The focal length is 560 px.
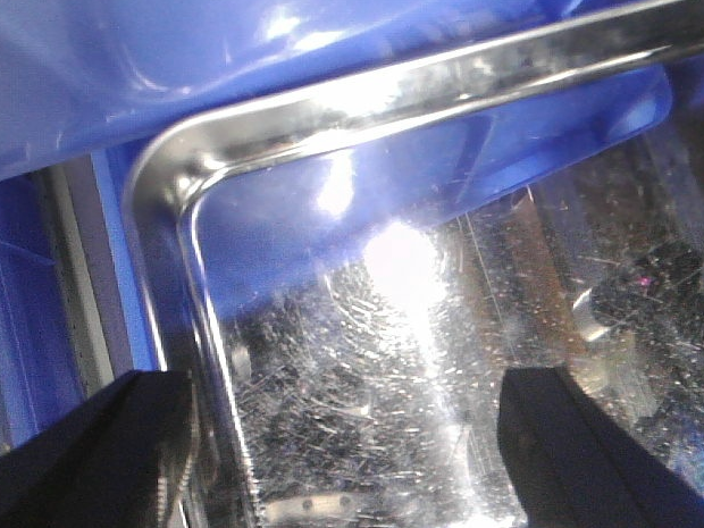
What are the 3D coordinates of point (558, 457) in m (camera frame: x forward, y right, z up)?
(0.084, 0.030, -0.028)

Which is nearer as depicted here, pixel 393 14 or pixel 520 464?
pixel 520 464

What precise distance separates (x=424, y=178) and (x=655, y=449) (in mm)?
122

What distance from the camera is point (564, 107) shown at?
0.209 metres

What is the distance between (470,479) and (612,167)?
124 millimetres

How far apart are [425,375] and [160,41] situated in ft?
0.440

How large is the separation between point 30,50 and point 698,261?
8.53 inches

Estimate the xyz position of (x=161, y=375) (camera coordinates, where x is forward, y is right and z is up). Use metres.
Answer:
(0.105, -0.035, -0.021)

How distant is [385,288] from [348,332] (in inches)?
0.81

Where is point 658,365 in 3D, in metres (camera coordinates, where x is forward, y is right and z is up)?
(0.201, 0.107, -0.035)

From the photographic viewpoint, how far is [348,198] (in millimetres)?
204

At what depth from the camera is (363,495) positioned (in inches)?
7.51

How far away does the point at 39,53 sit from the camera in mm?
114

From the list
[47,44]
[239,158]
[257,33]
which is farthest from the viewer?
[239,158]

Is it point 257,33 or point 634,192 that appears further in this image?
point 634,192

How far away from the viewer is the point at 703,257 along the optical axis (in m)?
0.207

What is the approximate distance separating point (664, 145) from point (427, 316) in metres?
0.109

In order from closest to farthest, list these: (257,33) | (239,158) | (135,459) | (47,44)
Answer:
1. (135,459)
2. (47,44)
3. (257,33)
4. (239,158)

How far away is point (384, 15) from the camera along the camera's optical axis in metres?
0.156

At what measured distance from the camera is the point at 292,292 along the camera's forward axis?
0.199 m

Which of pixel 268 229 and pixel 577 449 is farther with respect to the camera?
pixel 268 229

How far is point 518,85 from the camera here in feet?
0.656

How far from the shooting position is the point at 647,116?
21.0cm
